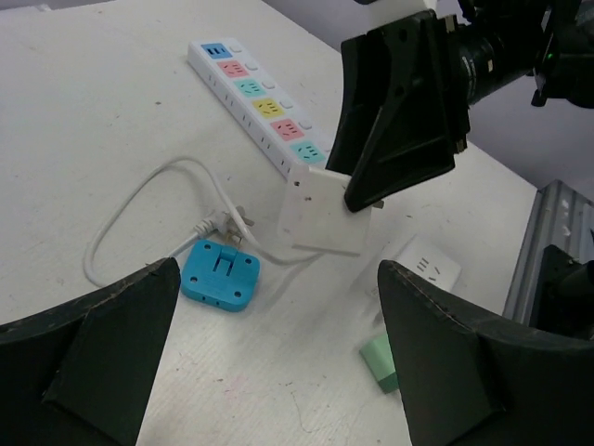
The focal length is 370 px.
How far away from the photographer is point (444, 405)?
0.286 ft

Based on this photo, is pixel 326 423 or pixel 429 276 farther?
pixel 429 276

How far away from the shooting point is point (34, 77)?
0.412 meters

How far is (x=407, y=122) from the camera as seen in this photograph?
0.775ft

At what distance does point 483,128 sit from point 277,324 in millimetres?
564

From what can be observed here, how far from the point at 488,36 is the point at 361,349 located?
268 mm

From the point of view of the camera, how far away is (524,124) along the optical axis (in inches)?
24.66

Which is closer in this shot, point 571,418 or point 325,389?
point 571,418

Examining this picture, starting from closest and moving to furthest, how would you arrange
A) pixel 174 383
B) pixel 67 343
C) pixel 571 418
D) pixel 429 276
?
pixel 571 418, pixel 67 343, pixel 174 383, pixel 429 276

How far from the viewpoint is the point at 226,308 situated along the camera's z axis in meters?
0.320

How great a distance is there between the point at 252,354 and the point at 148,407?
0.088 meters

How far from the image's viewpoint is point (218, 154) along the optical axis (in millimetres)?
432

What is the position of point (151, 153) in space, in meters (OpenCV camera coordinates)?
(-0.152, -0.080, 0.400)

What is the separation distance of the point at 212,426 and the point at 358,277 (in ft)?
0.665

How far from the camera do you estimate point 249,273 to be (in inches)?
13.16

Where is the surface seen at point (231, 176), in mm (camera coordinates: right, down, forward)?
(-67, -58, 418)

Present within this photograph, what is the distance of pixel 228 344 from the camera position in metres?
0.307

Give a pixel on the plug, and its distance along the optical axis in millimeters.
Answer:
[326, 212], 240 millimeters
